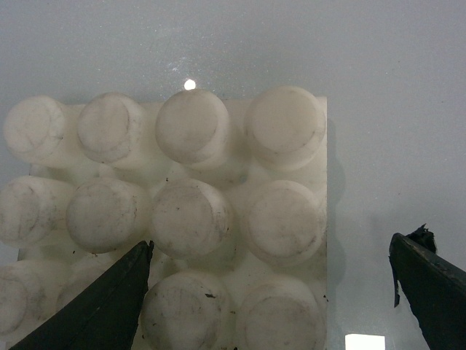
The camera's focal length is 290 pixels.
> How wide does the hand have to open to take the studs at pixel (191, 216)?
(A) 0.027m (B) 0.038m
A
